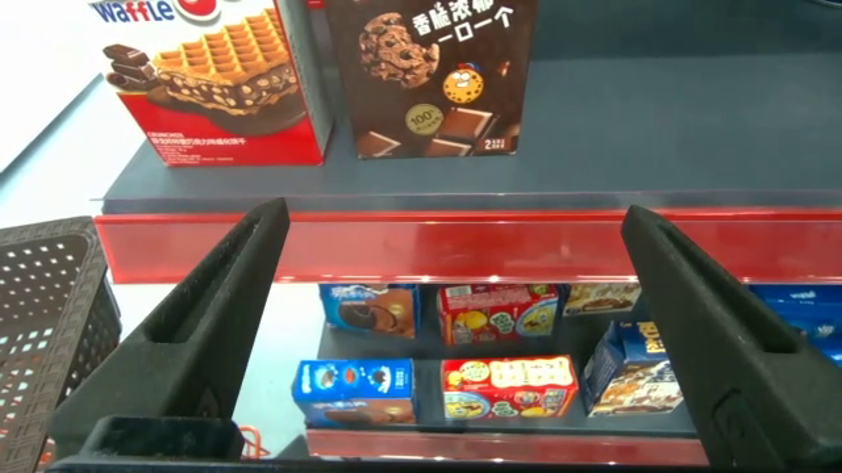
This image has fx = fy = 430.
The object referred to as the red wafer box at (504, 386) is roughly 14cm long.
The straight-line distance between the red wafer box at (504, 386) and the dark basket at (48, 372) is 37cm.
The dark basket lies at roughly 22cm from the camera.
